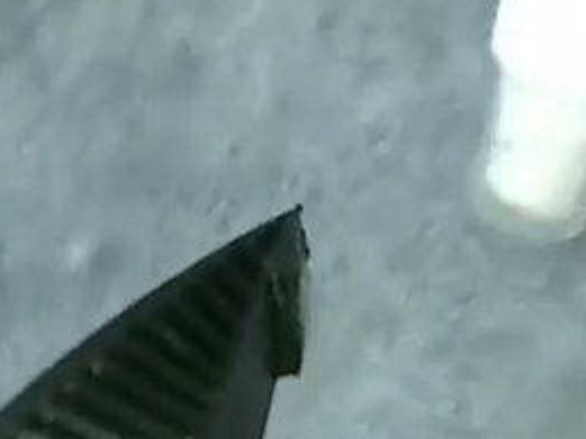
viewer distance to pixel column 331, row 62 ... 6.1 in
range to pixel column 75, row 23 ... 6.5 in
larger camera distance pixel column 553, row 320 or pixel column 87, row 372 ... pixel column 553, row 320
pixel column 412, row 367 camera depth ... 7.1 in
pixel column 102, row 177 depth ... 7.1 in
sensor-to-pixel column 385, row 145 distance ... 6.3 in
